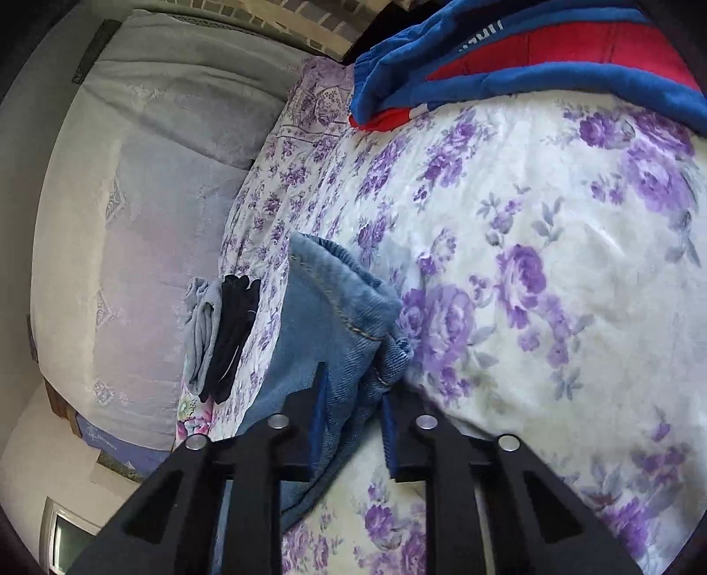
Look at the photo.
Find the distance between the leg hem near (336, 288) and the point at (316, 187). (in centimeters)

42.4 cm

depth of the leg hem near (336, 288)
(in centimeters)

Estimated at 10.4 cm.

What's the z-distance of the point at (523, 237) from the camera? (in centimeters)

Maybe 6.5 cm.

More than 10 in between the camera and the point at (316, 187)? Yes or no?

yes

